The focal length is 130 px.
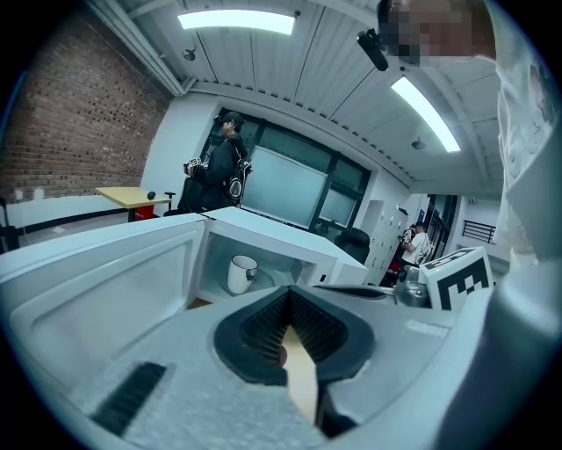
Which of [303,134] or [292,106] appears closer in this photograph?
[292,106]

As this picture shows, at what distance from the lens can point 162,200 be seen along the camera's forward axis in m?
1.099

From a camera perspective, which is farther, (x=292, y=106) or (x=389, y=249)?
(x=389, y=249)

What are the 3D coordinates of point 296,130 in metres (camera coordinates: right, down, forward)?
(0.269, -1.885, 2.328)

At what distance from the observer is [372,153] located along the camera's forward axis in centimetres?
231.4

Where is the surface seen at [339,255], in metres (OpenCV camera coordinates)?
(0.162, 0.089, 0.359)

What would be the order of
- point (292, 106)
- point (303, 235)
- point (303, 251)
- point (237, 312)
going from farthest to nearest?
point (292, 106) → point (303, 235) → point (303, 251) → point (237, 312)

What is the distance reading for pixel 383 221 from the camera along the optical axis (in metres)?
2.222

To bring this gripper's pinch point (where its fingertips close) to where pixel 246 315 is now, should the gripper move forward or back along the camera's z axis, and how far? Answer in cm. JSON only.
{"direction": "back", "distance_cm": 4.6}

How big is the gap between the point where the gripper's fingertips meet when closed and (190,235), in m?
0.207

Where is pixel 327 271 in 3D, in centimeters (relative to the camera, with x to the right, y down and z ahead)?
(11.9, 12.5, 33.1)

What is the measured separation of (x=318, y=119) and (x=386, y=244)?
284.5 cm

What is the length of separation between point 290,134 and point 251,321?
301.8 cm

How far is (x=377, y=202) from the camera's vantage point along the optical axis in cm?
234.7

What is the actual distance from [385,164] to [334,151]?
125.0 cm

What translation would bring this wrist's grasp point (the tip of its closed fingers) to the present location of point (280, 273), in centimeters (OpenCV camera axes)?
(-1.8, 16.1, 44.4)

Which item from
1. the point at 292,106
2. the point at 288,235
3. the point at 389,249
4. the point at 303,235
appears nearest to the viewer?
the point at 288,235

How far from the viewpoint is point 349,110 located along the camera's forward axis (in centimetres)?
161.5

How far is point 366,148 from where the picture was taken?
7.469 ft

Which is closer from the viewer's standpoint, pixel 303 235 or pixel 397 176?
pixel 303 235

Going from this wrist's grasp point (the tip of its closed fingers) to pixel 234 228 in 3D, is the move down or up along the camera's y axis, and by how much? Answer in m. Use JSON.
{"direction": "up", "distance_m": 0.045}

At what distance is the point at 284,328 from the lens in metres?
0.094

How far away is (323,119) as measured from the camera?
2.056 m

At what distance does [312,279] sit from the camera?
33.4 cm

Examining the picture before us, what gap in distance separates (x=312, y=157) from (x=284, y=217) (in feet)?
4.614

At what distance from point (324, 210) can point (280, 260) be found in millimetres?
2486

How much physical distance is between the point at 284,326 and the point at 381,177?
3.518 m
